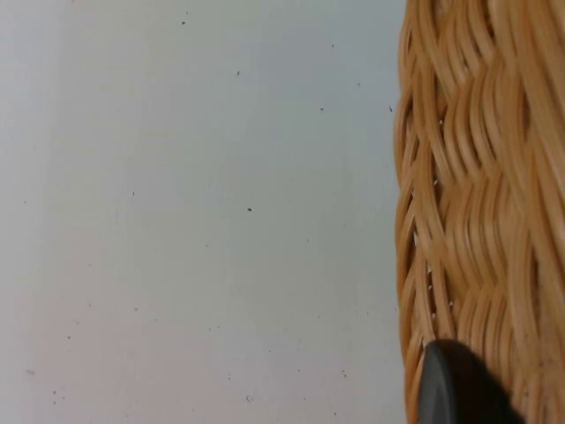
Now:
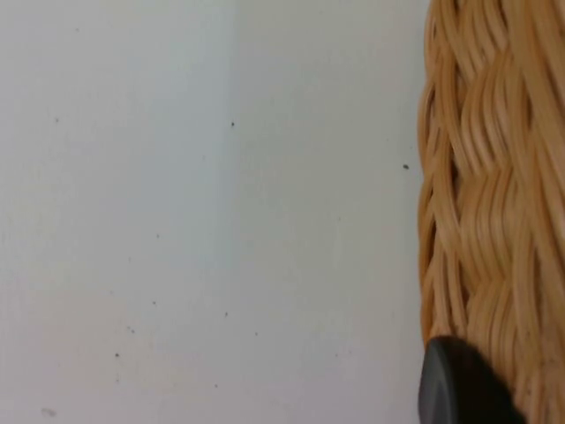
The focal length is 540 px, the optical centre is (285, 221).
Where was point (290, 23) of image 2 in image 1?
[162, 123]
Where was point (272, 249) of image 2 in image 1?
[158, 269]
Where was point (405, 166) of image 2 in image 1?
[247, 208]
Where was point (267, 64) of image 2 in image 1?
[149, 151]
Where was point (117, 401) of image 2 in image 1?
[62, 369]
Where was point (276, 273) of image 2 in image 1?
[162, 283]
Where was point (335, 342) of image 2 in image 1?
[205, 324]
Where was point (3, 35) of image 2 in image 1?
out of view
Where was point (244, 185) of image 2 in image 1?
[137, 229]
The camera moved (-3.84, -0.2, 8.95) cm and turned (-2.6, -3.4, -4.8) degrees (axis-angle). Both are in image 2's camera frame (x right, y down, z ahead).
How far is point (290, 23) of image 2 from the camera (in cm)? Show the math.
Match in image 1: (162, 123)
Lens distortion: small
Without the rotation = (162, 123) rotated by (2.6, 3.4, 4.8) degrees = (204, 90)
Shift in x = 204 − 290 = -86 px
Pixels from centre = 204 − 285 = -81 px
Depth = (focal length × move right − pixels from centre × move ahead) / shift = (540 × (-3.84) − (-81) × 8.95) / (-86) = (-2073.6 − (-724.95)) / (-86) = -1348.65 / (-86) = 15.7 cm
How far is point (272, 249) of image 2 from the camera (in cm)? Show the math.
Match in image 1: (158, 269)
Lens distortion: small
Without the rotation = (158, 269) rotated by (2.6, 3.4, 4.8) degrees = (189, 235)
Shift in x = 189 − 272 = -83 px
Pixels from centre = 189 − 285 = -96 px
Depth = (focal length × move right − pixels from centre × move ahead) / shift = (540 × (-3.84) − (-96) × 8.95) / (-83) = (-2073.6 − (-859.2)) / (-83) = -1214.4 / (-83) = 14.6 cm
